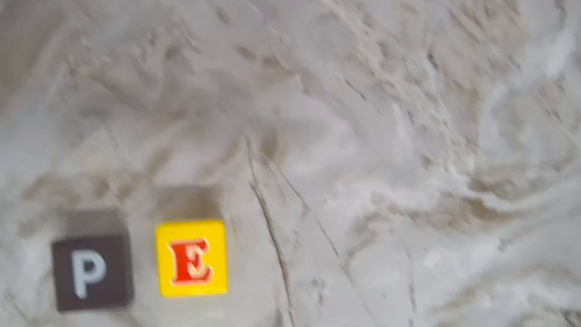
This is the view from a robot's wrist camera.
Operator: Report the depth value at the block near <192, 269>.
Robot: 18.2 cm
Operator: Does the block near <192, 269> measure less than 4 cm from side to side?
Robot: yep
